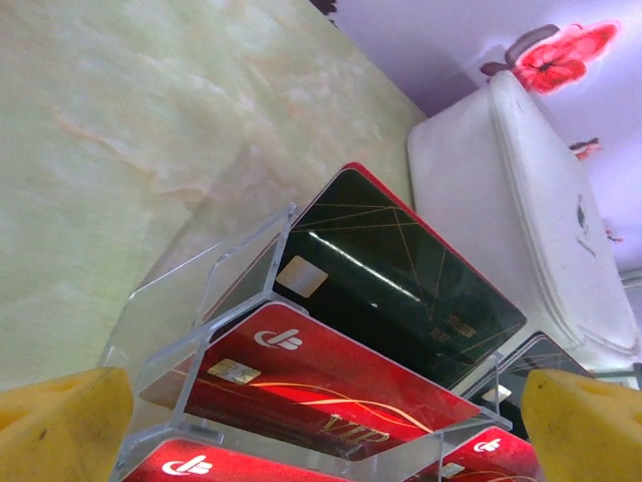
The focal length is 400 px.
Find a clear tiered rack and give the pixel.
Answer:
(216, 292)

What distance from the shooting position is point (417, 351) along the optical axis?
120 millimetres

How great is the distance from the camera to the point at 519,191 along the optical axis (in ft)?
0.89

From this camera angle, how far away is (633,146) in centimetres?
48.7

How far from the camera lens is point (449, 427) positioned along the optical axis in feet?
0.41

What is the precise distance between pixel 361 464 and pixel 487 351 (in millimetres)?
58

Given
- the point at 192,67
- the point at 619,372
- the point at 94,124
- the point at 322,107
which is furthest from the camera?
the point at 619,372

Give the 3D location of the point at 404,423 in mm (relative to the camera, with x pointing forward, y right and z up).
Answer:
(120, 26, -56)

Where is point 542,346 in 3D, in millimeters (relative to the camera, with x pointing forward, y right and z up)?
(135, 76, -37)

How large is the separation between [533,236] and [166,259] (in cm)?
22.2

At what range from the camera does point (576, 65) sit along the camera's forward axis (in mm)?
392

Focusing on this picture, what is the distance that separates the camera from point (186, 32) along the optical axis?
21.6 cm

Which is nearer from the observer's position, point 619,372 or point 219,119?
point 219,119

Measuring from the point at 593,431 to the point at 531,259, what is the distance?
7.92 inches

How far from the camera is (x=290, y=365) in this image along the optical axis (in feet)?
0.32

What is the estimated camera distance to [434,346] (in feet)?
0.40

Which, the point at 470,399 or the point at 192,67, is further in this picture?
the point at 192,67

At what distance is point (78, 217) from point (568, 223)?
33.5 centimetres
